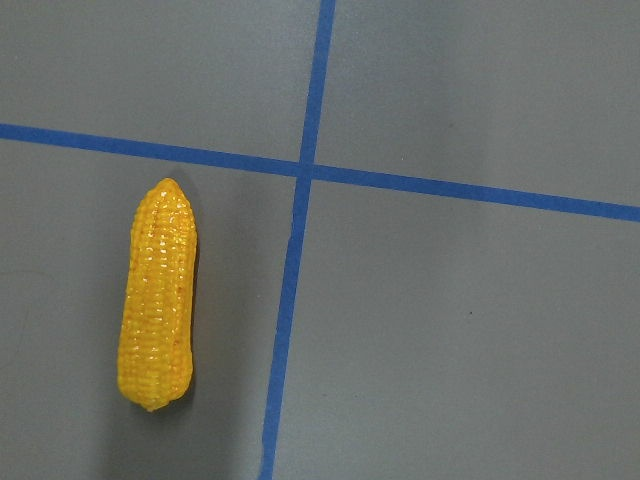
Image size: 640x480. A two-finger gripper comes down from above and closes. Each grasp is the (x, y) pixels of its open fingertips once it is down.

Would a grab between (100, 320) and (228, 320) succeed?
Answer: Yes

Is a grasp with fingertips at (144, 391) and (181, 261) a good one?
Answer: No

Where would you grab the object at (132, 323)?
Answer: [[122, 288], [212, 291]]

